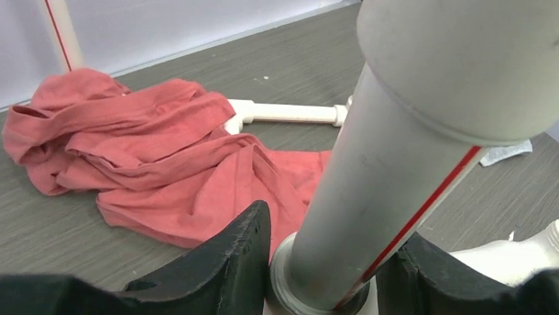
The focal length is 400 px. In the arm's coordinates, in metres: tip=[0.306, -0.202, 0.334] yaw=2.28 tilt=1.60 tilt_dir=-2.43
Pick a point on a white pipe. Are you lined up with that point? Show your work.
White pipe: pixel (70, 46)
Where the gripper would land if lowered straight down: below the image
Gap right in the image ≈ -0.245 m
Gap up in the image ≈ 0.298 m
Image right, in the arm's axes = (cos(yaw), sin(yaw)) = (cos(2.28), sin(2.28)) = (-0.651, 0.759)
Image up, in the arm's axes = (-sin(yaw), cos(yaw)) = (-0.759, -0.651)
Move = gap right * image right + gap up * image up = -0.245 * (-0.651, 0.759) + 0.298 * (-0.759, -0.651) = (-0.067, -0.380) m
Target = tip + move = (0.306, -0.202) + (-0.067, -0.380) = (0.239, -0.582) m
Distance to move = sqrt((-0.067)^2 + (-0.380)^2) = 0.386 m
Lined up (within 0.02 m)? 0.386 >= 0.02, so no
